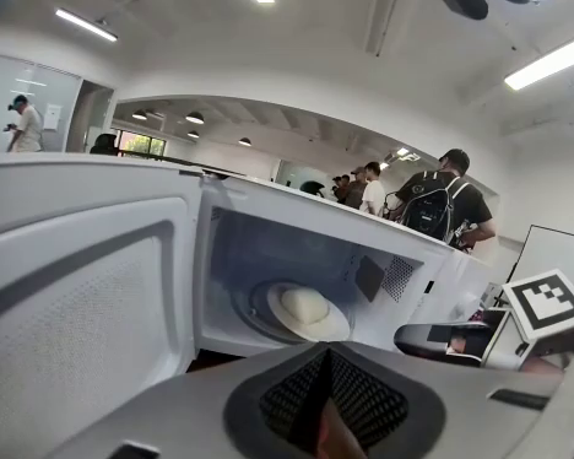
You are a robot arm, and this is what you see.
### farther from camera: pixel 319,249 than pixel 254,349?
yes

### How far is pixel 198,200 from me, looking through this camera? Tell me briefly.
About 160 millimetres from the camera.

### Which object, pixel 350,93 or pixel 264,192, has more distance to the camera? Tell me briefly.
Pixel 350,93, it's more distant.

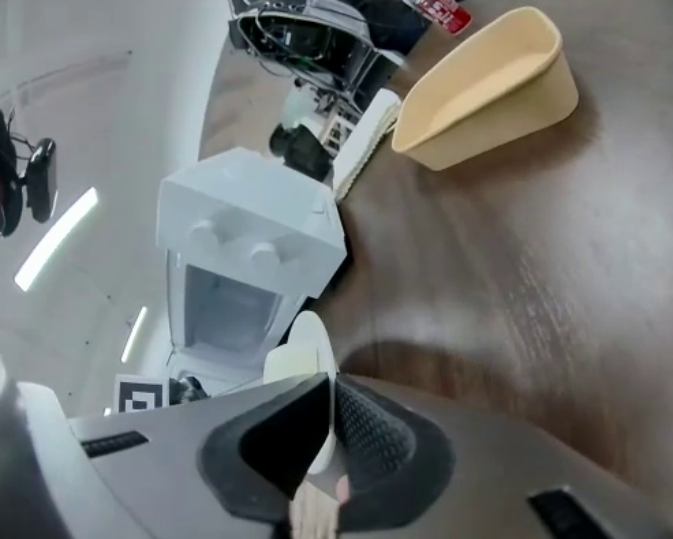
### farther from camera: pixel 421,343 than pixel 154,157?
no

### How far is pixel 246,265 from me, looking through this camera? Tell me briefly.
About 240 millimetres from the camera.

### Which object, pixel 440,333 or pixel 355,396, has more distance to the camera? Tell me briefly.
Pixel 440,333, it's more distant.

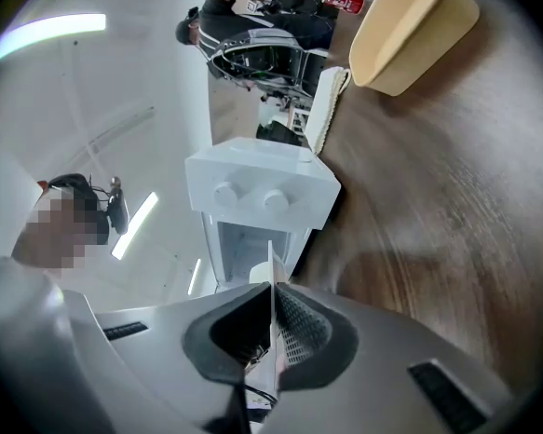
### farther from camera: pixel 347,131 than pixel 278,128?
no

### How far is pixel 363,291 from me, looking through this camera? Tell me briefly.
About 142 millimetres from the camera.

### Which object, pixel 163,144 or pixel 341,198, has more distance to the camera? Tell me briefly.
Pixel 163,144, it's more distant.

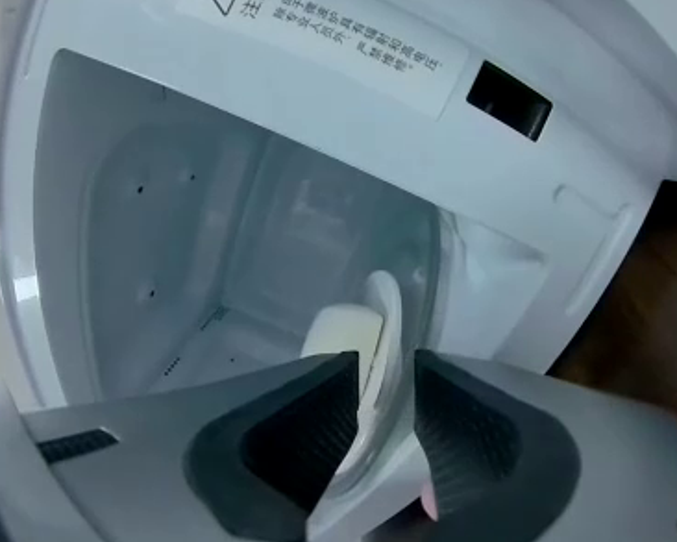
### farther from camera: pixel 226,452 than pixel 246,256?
no

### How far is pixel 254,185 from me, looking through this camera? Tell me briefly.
About 281 millimetres from the camera.

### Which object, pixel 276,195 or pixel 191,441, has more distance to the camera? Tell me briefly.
Pixel 276,195, it's more distant.

